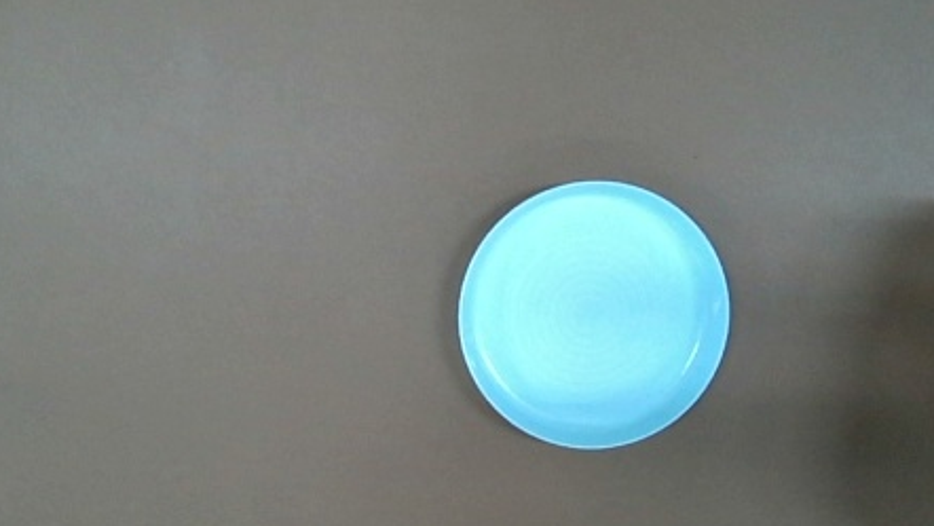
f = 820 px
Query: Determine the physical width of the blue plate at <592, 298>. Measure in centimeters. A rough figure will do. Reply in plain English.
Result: The true width of the blue plate at <592, 298> is 18cm.
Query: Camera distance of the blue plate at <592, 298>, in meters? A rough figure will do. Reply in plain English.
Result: The camera sees the blue plate at <592, 298> at a depth of 0.57m.
